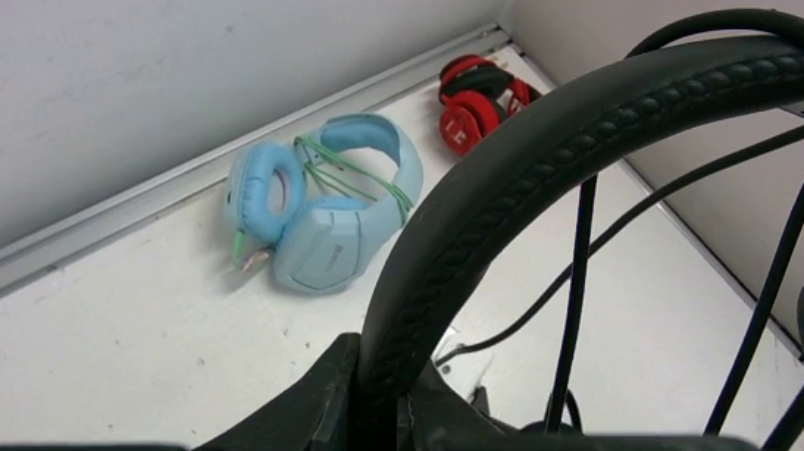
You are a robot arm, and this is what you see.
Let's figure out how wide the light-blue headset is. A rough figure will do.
Approx. 196 mm
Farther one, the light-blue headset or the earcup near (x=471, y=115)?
The earcup
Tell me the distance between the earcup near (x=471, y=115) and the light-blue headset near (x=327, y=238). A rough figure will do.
Approx. 261 mm
